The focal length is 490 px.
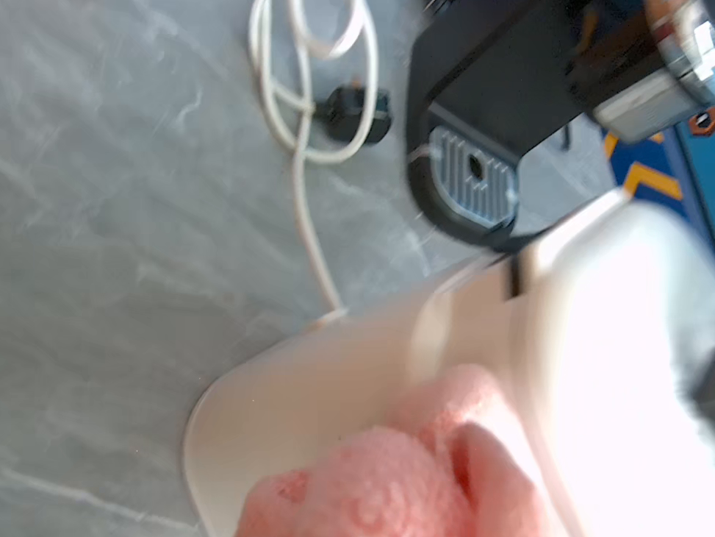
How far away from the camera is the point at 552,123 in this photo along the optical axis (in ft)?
1.370

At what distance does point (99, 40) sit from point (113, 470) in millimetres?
221

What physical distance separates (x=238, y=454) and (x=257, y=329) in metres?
0.095

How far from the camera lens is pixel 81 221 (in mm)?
280

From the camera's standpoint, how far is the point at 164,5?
344mm

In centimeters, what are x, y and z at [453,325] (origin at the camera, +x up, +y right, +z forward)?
(-1.4, 2.6, 12.8)

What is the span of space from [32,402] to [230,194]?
14.3 cm

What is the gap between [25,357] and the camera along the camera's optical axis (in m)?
0.250

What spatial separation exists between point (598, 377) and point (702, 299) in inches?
1.95

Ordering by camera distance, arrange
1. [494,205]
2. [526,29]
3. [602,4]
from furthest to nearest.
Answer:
[494,205]
[526,29]
[602,4]

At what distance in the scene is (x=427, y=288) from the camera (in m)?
0.151

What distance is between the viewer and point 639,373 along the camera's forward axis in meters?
0.102

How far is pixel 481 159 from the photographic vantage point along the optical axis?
0.435 m

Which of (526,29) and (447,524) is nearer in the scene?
(447,524)

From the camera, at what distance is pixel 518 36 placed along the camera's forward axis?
348 mm

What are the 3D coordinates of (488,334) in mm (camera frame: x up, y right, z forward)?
(-15, 32, 115)

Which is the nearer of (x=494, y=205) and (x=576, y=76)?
(x=576, y=76)

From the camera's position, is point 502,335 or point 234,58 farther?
point 234,58

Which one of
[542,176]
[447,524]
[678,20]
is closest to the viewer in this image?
[447,524]

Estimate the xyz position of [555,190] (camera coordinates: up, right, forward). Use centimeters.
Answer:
(8.3, 22.6, 53.1)

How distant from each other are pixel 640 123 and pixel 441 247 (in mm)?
176

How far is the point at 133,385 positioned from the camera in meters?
0.267

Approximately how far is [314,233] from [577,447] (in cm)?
27.4
